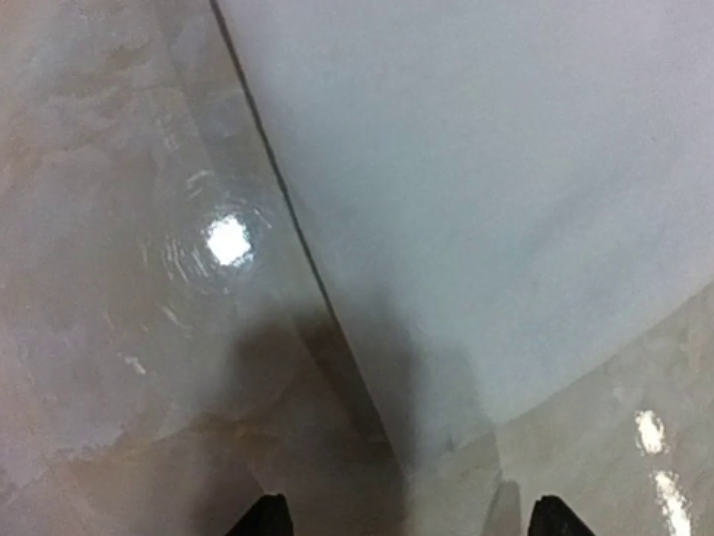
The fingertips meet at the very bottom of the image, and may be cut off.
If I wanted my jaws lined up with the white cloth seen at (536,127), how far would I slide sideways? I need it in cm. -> Right: 3.2cm
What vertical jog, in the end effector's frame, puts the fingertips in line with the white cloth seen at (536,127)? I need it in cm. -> Up: 6.8cm
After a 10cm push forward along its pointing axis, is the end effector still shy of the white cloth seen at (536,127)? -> Nope
